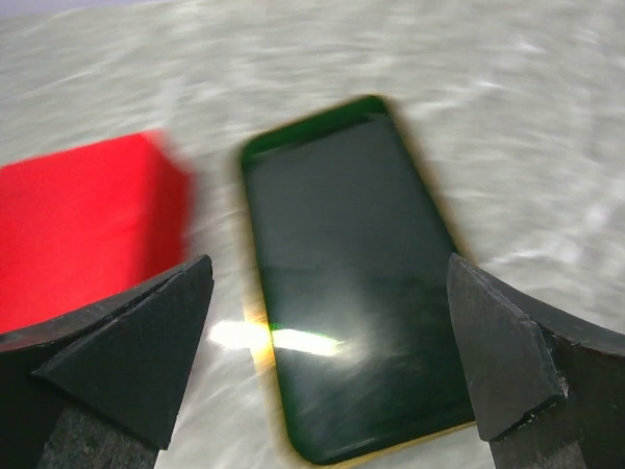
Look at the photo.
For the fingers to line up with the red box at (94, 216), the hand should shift 21.6 cm to the left.
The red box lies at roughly 36.2 cm from the camera.
